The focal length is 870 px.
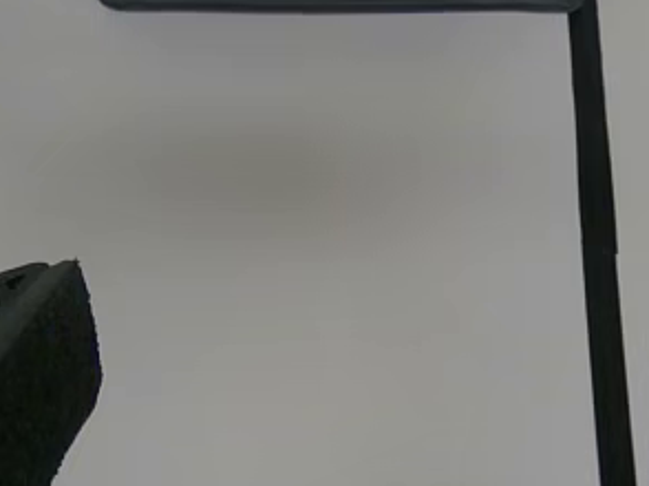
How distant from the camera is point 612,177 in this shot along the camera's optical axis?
1.548 feet

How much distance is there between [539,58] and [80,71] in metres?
0.27

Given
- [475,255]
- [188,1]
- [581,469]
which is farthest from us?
[188,1]

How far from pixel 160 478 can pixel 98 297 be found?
0.10 metres

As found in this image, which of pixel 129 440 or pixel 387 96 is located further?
pixel 387 96

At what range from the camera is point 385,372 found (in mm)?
439

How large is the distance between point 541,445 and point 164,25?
0.33 metres

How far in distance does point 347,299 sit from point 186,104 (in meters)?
0.15

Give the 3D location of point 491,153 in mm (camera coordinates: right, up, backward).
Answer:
(95, 51, -484)

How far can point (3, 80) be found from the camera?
528mm

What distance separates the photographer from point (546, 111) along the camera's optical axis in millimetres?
492

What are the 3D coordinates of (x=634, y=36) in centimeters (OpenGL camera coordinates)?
(18.9, 12.7, -50.8)

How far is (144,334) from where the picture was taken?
1.502ft

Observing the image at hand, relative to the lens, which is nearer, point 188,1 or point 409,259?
point 409,259

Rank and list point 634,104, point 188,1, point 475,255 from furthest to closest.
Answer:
point 188,1 → point 634,104 → point 475,255

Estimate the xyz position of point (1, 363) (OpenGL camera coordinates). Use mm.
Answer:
(-33, -13, -96)

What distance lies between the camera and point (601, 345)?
0.43 meters

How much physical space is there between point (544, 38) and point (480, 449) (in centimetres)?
25.0

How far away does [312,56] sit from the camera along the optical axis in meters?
0.52

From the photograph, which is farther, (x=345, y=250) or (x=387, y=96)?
(x=387, y=96)

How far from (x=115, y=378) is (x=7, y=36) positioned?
0.744ft

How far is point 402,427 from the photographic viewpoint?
427 millimetres

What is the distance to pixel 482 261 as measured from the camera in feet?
1.50
